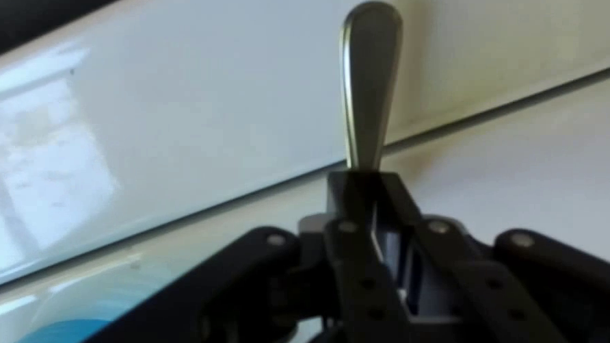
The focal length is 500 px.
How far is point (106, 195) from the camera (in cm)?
19.5
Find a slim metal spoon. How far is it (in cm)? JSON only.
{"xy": [371, 27], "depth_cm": 15.8}
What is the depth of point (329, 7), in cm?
16.9
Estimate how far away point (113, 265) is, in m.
0.204
